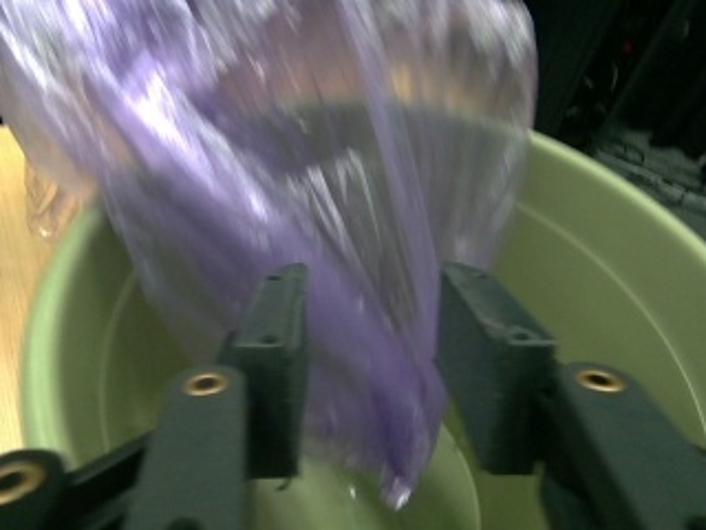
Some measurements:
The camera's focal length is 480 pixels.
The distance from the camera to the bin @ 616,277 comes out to 19.7 centimeters.
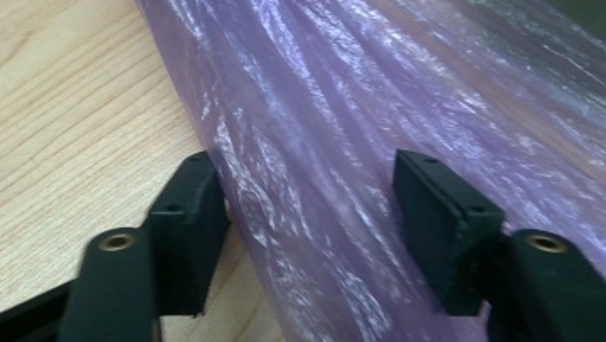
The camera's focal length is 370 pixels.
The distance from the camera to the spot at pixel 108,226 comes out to 10.4 centimeters.
